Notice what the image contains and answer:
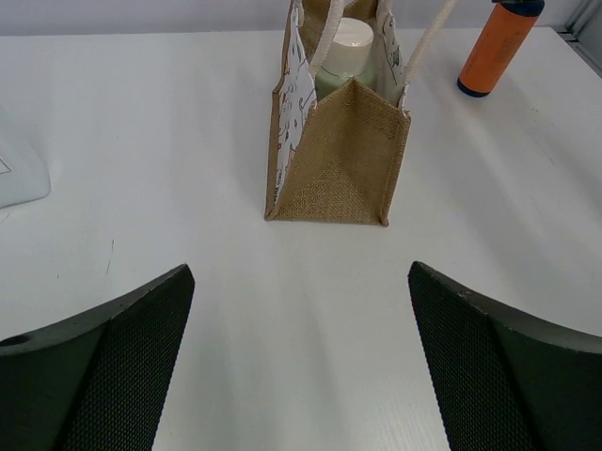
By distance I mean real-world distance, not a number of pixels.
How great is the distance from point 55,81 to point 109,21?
0.467 feet

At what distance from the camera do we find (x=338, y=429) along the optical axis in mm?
301

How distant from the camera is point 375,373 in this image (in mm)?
328

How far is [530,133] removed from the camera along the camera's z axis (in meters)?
0.531

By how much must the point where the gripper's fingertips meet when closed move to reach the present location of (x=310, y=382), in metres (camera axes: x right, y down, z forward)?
(0.008, 0.117, 0.169)

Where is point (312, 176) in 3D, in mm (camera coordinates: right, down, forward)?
(8, -52, 365)

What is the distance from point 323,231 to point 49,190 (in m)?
0.300

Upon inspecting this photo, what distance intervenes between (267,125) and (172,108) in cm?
12.8

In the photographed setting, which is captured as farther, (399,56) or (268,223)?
(268,223)

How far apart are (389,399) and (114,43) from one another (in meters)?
0.601

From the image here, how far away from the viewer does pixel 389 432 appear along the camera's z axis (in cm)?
30.4

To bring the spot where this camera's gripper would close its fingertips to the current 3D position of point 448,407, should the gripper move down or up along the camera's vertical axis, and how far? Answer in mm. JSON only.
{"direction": "down", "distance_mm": 36}

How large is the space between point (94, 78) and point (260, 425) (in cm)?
48.8

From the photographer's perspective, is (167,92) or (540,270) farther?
(167,92)

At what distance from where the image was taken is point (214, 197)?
41.3 centimetres

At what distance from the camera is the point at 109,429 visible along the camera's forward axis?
0.087m

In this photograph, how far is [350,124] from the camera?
321mm

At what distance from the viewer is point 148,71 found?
0.518 meters

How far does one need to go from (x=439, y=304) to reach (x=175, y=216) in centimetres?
33.4

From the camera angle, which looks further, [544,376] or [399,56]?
[399,56]

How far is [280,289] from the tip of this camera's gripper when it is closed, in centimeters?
21.8

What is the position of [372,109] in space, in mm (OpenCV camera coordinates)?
(55, -98, 300)

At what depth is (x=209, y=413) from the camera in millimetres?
298

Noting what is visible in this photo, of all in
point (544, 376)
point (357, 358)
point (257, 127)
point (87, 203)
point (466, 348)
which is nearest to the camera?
point (544, 376)

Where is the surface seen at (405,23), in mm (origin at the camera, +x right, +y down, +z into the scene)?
(185, -376, 666)

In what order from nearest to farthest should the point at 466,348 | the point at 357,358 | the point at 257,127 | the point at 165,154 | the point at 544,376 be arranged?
the point at 544,376 < the point at 466,348 < the point at 357,358 < the point at 165,154 < the point at 257,127

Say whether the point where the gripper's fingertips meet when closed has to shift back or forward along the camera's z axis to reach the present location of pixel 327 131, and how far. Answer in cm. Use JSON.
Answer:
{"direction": "forward", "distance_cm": 17.2}
